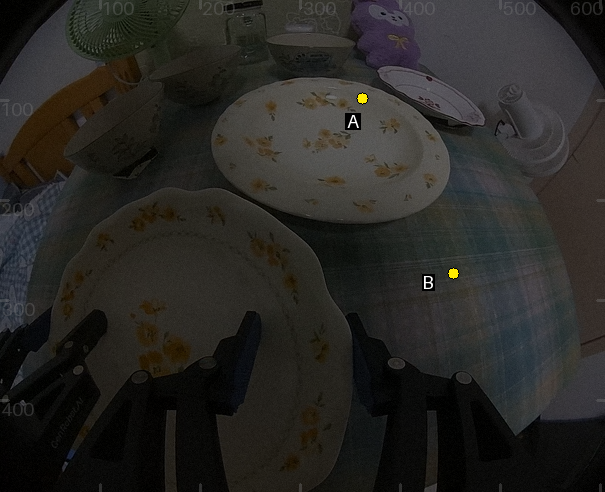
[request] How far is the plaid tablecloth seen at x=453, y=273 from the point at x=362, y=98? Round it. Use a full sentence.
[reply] A straight line from the plaid tablecloth seen at x=453, y=273 to the point at x=362, y=98 would be 20cm long.
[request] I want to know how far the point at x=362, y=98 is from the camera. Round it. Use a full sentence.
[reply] In this image, the depth of the point at x=362, y=98 is roughly 20cm.
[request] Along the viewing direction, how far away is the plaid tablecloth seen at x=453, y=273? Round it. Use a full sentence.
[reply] The scene depth at the plaid tablecloth seen at x=453, y=273 is 15cm.
